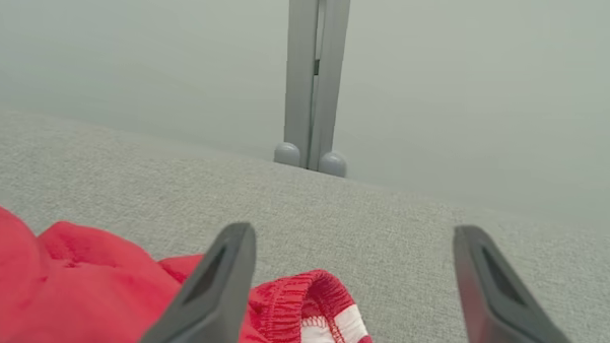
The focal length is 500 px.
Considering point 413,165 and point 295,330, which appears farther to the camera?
point 413,165

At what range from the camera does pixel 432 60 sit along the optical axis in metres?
0.649

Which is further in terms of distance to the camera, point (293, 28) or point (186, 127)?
point (186, 127)

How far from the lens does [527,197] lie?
0.702 meters

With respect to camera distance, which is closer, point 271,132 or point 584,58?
point 584,58

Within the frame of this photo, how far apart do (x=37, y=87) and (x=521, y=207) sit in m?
0.778

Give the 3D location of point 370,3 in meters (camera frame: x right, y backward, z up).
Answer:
(0.084, -0.640, 0.212)

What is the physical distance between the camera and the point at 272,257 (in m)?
0.326

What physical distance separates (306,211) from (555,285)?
0.608 feet

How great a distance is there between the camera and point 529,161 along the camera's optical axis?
0.677 metres

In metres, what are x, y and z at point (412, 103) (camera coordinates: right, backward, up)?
(0.148, -0.683, 0.094)

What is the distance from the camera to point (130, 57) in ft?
2.515

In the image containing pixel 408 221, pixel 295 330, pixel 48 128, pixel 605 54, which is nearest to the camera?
pixel 295 330

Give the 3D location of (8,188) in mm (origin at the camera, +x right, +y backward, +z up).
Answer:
(-215, -375, -12)

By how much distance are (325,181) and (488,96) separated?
0.329 metres

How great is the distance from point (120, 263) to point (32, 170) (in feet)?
0.645

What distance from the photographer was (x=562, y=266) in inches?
13.90

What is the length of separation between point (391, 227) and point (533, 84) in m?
0.375

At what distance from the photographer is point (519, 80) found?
632 millimetres

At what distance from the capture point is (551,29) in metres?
0.595

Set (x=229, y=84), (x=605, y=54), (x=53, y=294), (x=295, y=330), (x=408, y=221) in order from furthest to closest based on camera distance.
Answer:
(x=229, y=84) → (x=605, y=54) → (x=408, y=221) → (x=295, y=330) → (x=53, y=294)

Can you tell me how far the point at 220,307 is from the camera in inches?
3.36

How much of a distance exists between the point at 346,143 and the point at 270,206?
37.2cm
